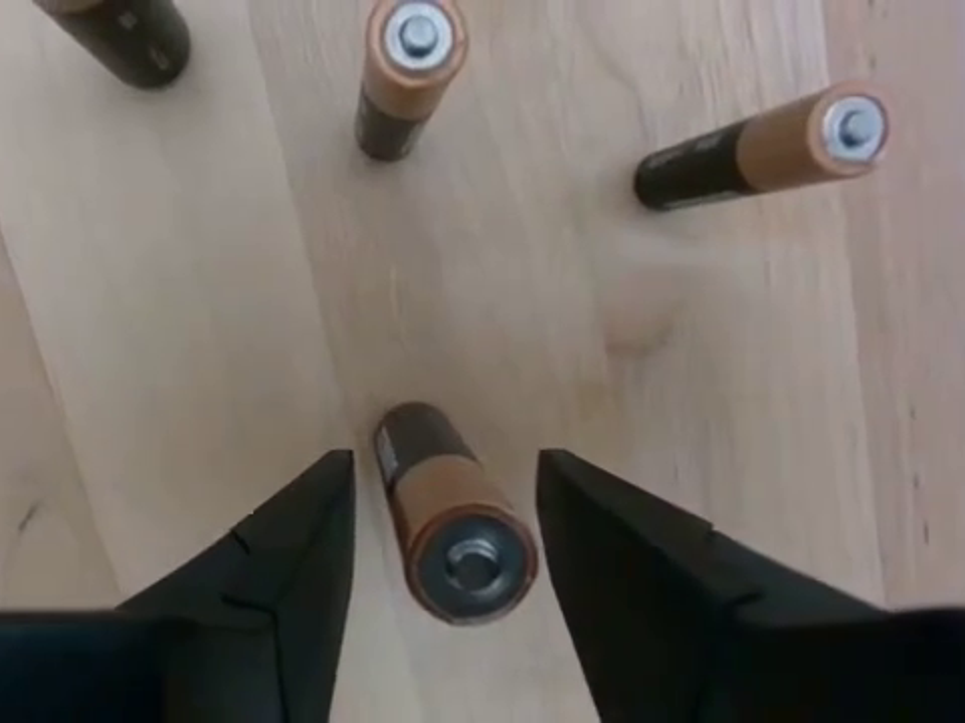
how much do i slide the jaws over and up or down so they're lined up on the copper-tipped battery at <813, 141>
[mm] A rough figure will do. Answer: Right 35 mm, up 54 mm
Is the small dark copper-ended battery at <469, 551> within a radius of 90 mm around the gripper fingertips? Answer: Yes
